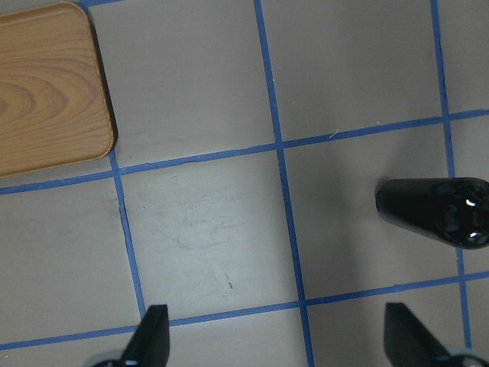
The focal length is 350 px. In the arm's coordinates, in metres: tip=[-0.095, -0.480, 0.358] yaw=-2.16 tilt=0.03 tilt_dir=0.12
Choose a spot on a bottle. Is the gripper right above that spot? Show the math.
Bottle: pixel (445, 209)
Spot straight below the gripper: (259, 203)
Offset right in the picture ≈ 0.176 m
Offset up in the picture ≈ 0.015 m
Picture right, in the arm's axes = (cos(yaw), sin(yaw)) = (cos(-2.16), sin(-2.16)) = (-0.556, -0.831)
Picture up, in the arm's axes = (-sin(yaw), cos(yaw)) = (0.831, -0.556)
Move = offset right × picture right + offset up × picture up = 0.176 × (-0.556, -0.831) + 0.015 × (0.831, -0.556) = (-0.085, -0.155) m
Goal = tip + move = (-0.095, -0.480) + (-0.085, -0.155) = (-0.180, -0.635) m
Length of the move = √((-0.085)² + (-0.155)²) = 0.177 m
Lined up (within 0.02 m)? 0.177 ≥ 0.02, so no
